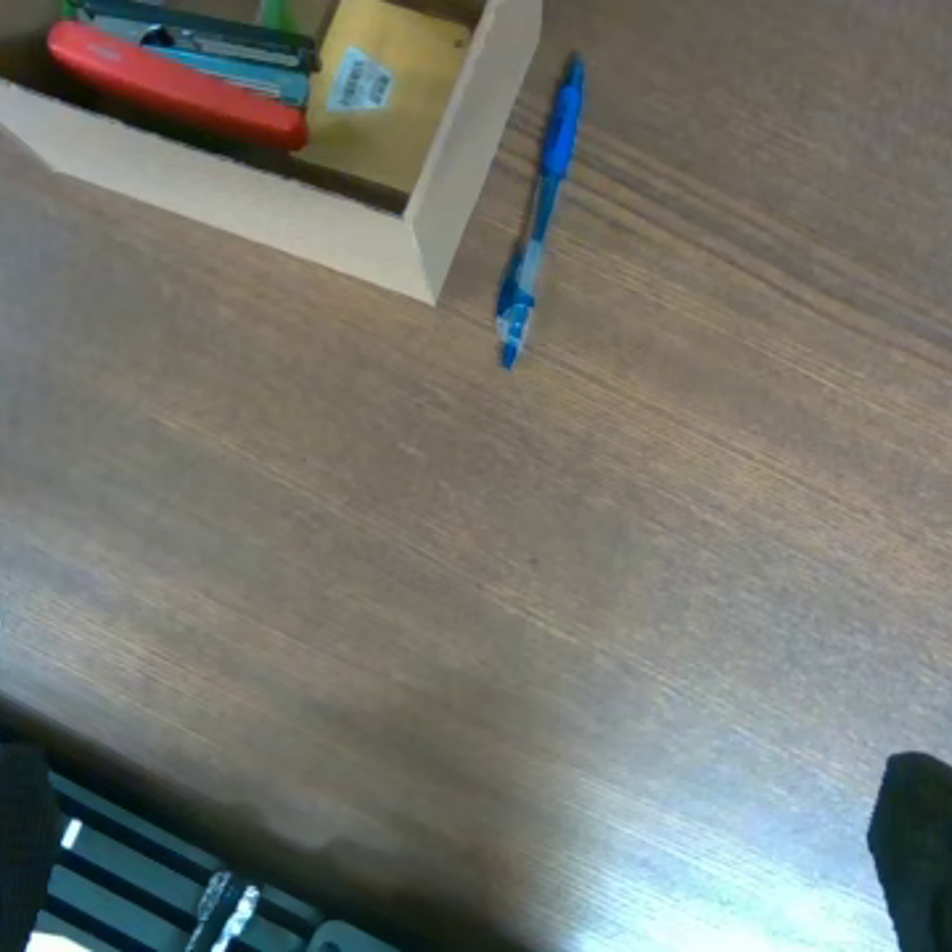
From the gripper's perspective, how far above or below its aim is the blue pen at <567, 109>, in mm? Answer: 60 mm up
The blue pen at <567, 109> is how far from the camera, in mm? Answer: 383 mm
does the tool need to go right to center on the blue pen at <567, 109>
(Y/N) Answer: Y
